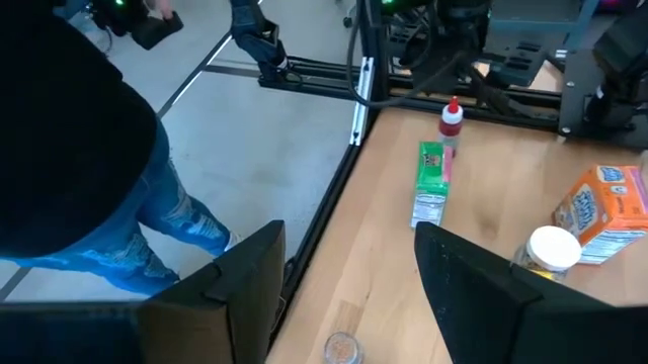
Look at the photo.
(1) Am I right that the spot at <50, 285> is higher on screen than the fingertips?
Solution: no
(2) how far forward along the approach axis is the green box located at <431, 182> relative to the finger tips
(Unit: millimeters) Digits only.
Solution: 264
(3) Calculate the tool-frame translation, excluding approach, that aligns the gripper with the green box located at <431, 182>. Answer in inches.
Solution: right by 4.6, down by 3.2
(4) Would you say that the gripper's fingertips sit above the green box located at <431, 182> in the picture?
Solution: no
